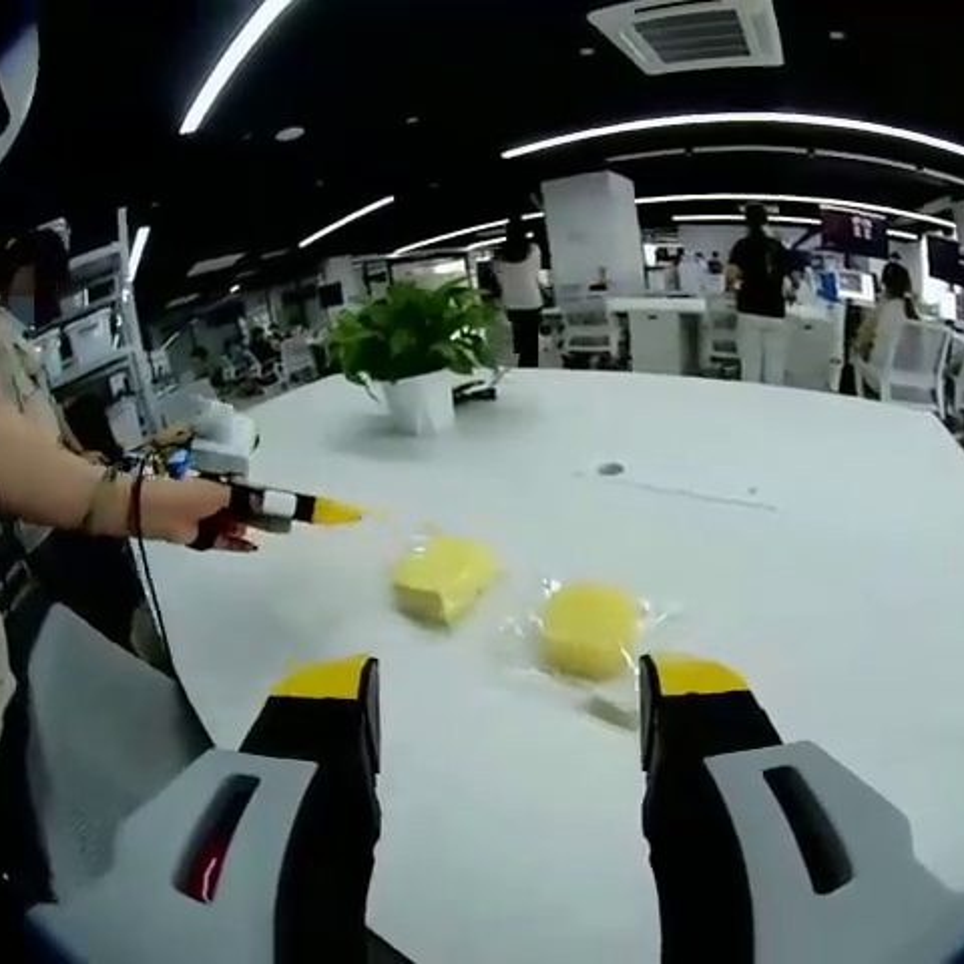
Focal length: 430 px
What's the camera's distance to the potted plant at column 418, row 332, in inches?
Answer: Approximately 31 in
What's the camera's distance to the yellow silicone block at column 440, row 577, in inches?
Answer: Approximately 15 in
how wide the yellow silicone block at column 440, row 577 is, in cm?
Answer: Approximately 10 cm
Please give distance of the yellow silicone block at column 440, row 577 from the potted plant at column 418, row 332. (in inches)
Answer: Approximately 22 in
